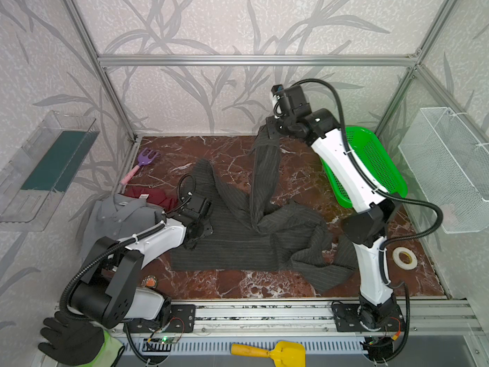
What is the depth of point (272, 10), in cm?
86.1
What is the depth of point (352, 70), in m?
1.035
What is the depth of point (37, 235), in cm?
72.0
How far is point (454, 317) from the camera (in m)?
0.774
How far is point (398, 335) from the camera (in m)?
0.716
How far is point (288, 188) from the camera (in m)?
1.053
